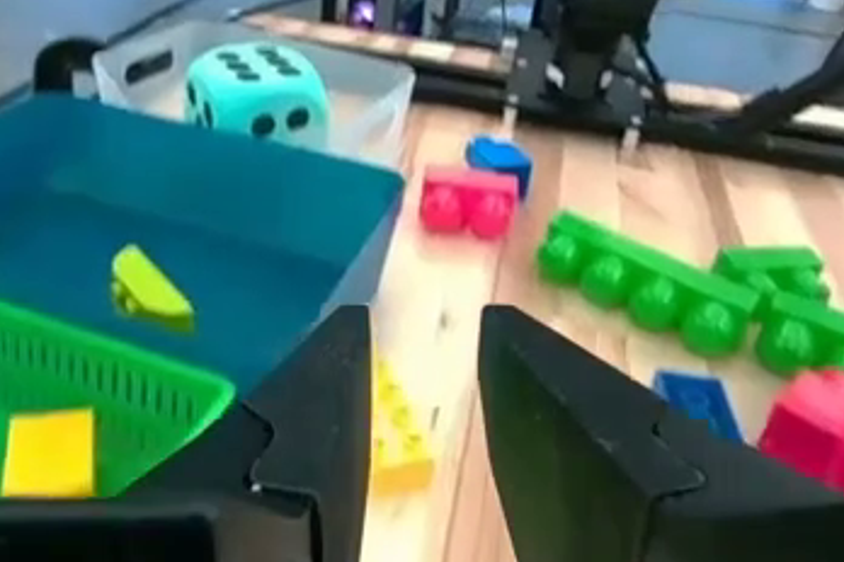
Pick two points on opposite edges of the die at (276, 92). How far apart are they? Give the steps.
Physical size ≈ 9.6 cm
Edges: (187, 75), (327, 102)
Size in pixels = √((327 - 187)² + (102 - 75)²) = 143 px
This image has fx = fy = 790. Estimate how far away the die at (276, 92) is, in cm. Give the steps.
Depth = focal length · physical size / size in pixels = 790 · 9.6 / 143 = 53.0 cm
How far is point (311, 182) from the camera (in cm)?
47.3
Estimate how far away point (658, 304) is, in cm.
44.3
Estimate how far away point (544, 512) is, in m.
0.079
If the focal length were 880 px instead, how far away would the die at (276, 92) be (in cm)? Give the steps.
Depth = focal length · physical size / size in pixels = 880 · 9.6 / 143 = 59.1 cm
